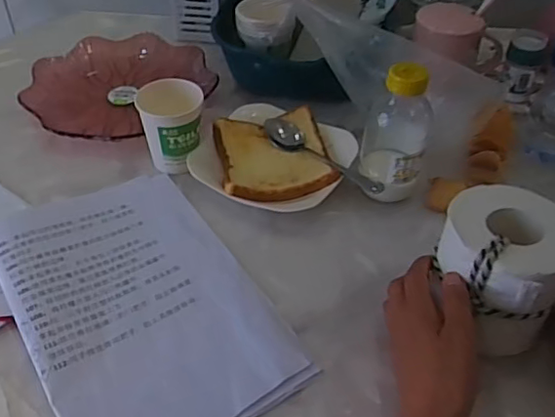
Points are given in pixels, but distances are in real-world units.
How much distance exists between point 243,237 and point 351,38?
0.247m

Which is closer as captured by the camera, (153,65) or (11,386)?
(11,386)

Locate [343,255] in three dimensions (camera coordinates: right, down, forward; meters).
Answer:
(0.065, 0.046, 0.577)

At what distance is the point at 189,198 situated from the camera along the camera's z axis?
0.611m

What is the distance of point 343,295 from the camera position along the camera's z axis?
1.762 feet

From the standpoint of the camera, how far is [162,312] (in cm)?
50.5

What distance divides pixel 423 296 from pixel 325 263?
5.30 inches

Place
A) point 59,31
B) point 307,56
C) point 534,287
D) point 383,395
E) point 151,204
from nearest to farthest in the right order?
point 534,287
point 383,395
point 151,204
point 307,56
point 59,31

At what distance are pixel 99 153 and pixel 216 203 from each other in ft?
0.540

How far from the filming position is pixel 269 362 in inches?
18.38

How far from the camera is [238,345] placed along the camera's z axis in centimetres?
48.1

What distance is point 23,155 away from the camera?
0.651 meters

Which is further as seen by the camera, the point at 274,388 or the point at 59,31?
the point at 59,31

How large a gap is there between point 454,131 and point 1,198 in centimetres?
48.3

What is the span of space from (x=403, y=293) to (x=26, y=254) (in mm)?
337

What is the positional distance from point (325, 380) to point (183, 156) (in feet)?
0.909

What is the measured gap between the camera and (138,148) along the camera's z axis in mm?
661

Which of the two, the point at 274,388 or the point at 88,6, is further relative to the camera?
the point at 88,6

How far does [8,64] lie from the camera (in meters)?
0.789

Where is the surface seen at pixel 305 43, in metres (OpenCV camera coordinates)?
(0.035, -0.208, 0.718)

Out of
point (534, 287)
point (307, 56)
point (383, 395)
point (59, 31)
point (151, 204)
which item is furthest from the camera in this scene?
point (59, 31)

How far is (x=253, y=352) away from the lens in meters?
0.475

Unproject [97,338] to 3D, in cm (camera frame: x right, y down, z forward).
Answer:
(-15.1, 10.8, 47.8)
